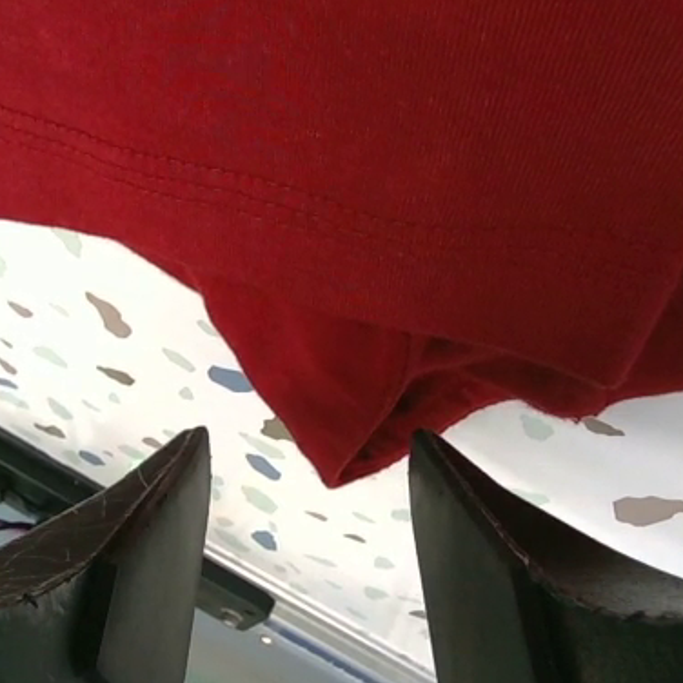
how far to the large deep red cloth t-shirt seen at (636, 175) from the fingertips
Measure in cm.
8.7 cm.
